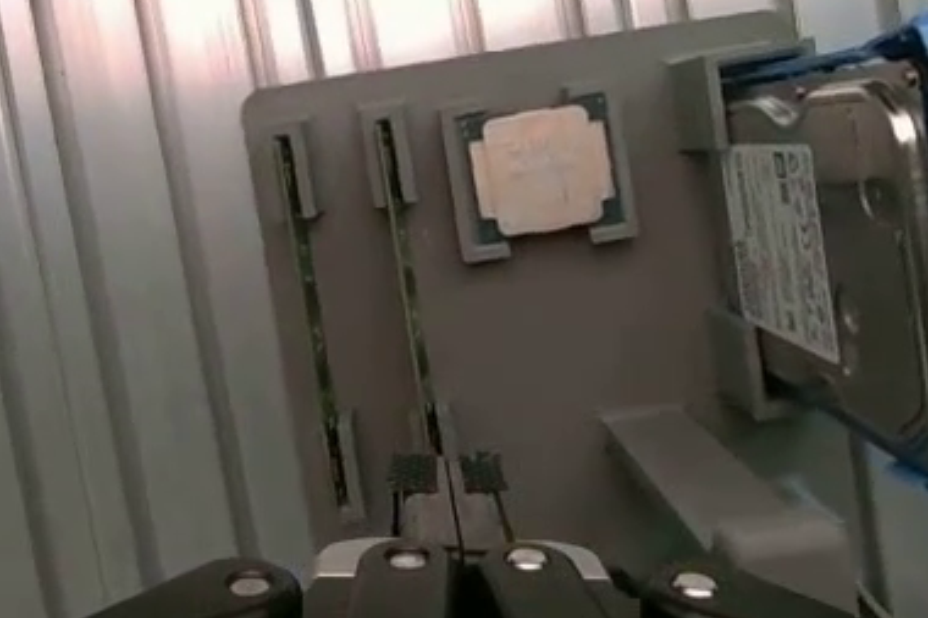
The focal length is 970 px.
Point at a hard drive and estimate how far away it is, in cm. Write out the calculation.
Position in the image: (882, 267)
Edges: (867, 52), (898, 457)
Size in the image = sqrt((898 - 867)**2 + (457 - 52)**2) = 406 px
True size ~ 10.3 cm
Distance from the camera = focal length * true size / size in the image = 970 * 10.3 / 406 = 24.6 cm
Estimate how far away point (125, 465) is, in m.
0.372
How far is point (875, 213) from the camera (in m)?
0.232
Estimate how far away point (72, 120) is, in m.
0.372
